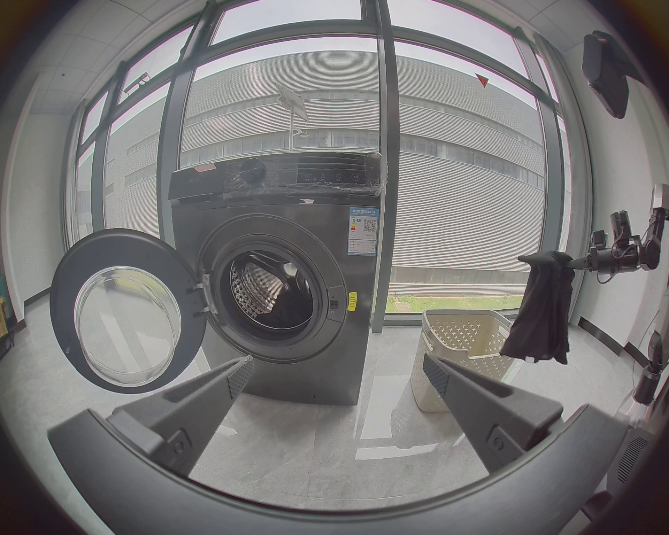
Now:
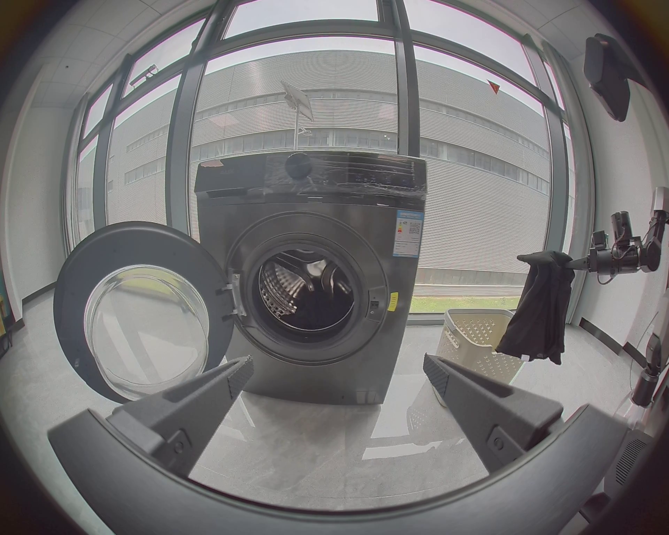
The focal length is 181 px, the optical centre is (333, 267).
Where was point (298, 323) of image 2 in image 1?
[270, 321]
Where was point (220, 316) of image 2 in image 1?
[191, 313]
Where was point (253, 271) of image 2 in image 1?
[219, 271]
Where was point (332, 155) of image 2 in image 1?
[284, 158]
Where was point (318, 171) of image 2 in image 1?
[270, 174]
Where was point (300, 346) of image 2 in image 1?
[267, 343]
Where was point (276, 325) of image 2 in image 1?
[246, 323]
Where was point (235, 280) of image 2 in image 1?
[205, 279]
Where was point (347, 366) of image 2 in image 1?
[314, 365]
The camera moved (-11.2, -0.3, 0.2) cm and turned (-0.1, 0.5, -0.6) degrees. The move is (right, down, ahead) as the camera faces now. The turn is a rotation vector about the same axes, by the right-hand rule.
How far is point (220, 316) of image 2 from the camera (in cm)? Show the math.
Match in image 1: (191, 313)
Lens distortion: too large to triangulate
Depth by eye ≈ 42.4 cm
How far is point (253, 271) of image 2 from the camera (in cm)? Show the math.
Match in image 1: (219, 271)
Lens distortion: too large to triangulate
Depth by eye ≈ 46.0 cm
